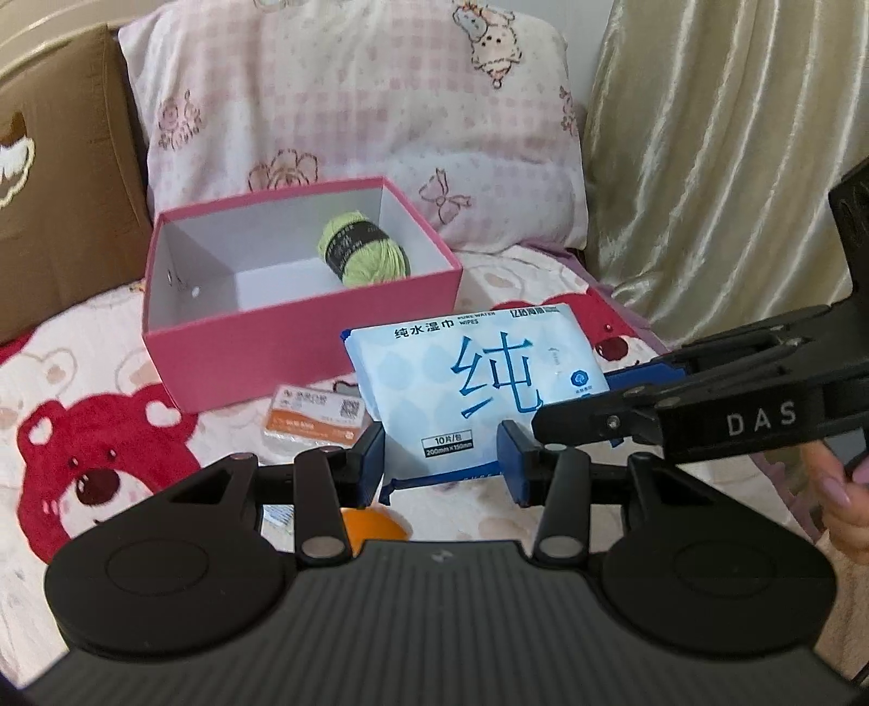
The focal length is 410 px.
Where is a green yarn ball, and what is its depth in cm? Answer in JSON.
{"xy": [365, 252], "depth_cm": 43.1}
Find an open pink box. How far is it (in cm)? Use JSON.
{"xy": [303, 348], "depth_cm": 33.8}
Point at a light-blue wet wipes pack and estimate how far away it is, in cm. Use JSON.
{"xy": [478, 375], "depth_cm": 16.1}
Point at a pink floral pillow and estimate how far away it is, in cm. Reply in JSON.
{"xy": [352, 109], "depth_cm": 44.5}
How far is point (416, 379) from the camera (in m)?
0.157
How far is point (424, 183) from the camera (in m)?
0.505
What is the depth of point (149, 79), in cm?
33.5
